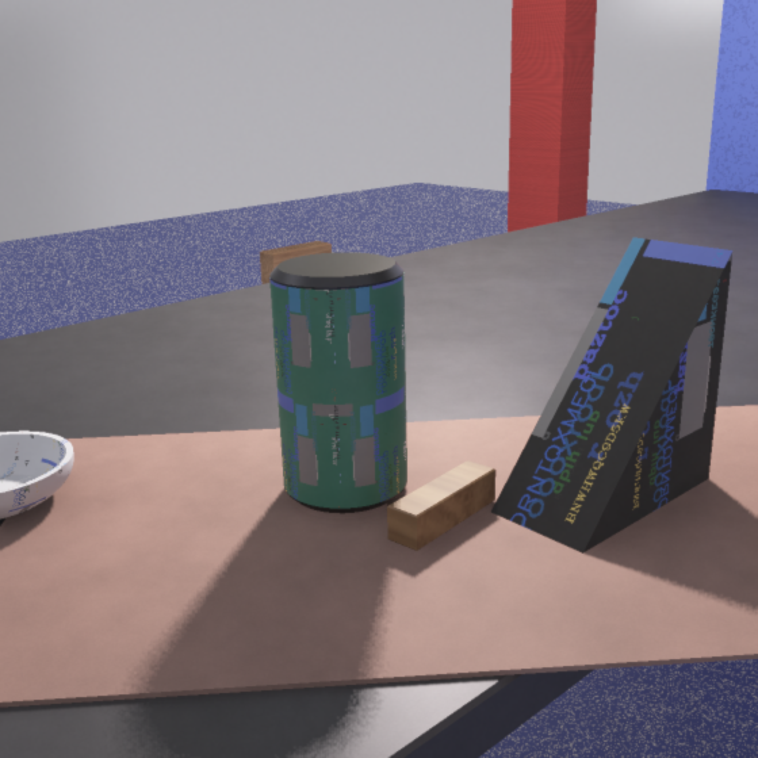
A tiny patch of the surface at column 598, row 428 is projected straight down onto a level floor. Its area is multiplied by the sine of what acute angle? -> 42°
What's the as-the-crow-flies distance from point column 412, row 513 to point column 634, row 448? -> 10.9 centimeters
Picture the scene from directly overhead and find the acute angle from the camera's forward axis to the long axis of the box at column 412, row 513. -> 41°
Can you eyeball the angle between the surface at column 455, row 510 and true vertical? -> 0°
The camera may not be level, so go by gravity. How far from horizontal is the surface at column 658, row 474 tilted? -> 90°
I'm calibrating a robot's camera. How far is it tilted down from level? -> 19°
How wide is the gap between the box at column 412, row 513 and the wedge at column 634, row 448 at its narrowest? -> 0.5 centimeters
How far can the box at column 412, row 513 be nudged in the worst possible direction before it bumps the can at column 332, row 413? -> 2.1 centimeters
